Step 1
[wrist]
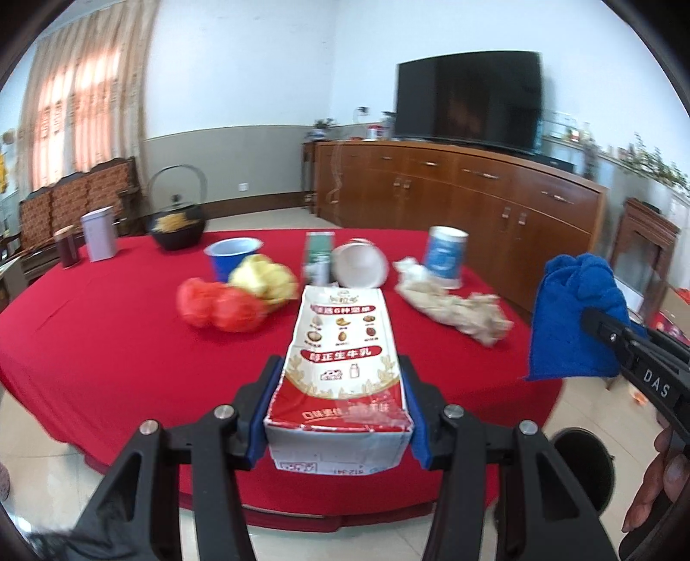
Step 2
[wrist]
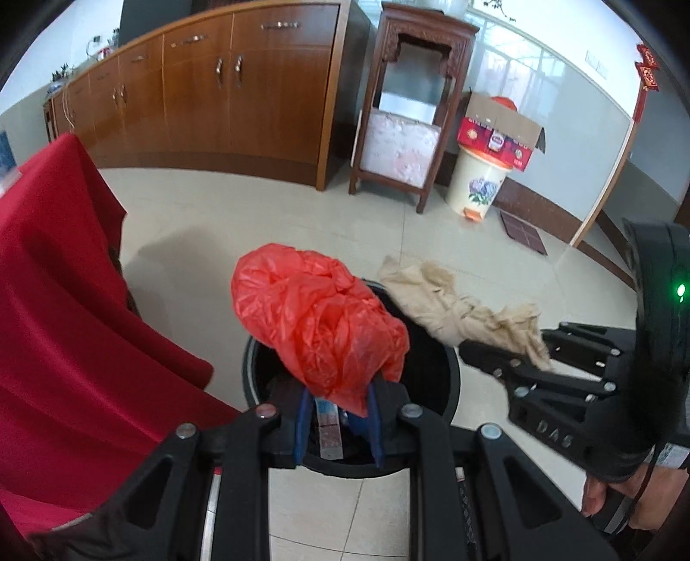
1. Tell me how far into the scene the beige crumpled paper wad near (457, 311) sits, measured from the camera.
Close to 16.8 centimeters.
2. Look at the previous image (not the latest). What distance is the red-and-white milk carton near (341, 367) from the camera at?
Approximately 10.9 centimeters.
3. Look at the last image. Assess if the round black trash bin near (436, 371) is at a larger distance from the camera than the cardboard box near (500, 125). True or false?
false
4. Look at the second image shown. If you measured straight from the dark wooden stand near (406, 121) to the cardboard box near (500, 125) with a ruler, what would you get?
Approximately 37.5 centimeters.
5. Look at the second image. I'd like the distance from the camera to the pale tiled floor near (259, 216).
Depth: 82.4 centimeters.
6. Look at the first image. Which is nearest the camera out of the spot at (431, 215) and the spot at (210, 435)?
Looks like the spot at (210, 435).
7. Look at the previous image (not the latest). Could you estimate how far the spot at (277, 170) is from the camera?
Estimated at 262.5 centimeters.
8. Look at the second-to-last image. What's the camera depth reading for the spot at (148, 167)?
The camera is 188.5 centimeters from the spot at (148, 167).
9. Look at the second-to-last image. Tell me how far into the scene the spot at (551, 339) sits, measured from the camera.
It's 15.8 centimeters away.
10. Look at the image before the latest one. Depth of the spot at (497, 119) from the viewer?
Maybe 106.2 centimeters.
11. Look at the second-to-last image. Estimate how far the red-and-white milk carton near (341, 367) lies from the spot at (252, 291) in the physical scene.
Close to 20.6 centimeters.
